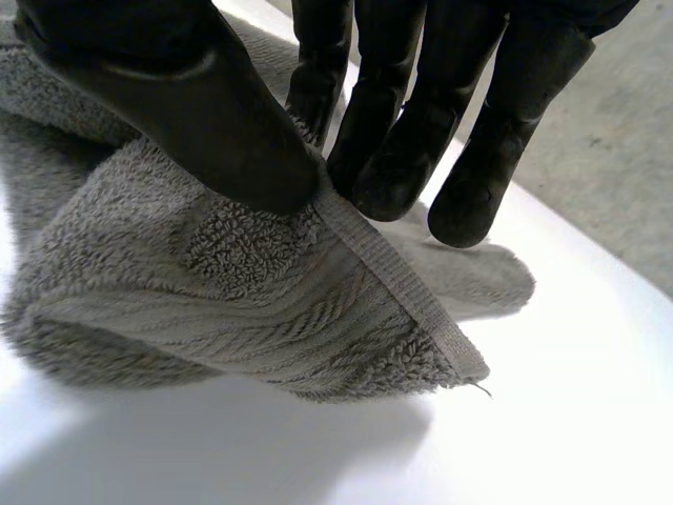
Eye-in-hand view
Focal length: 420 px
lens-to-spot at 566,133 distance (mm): 585
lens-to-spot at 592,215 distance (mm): 602
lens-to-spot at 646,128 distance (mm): 540
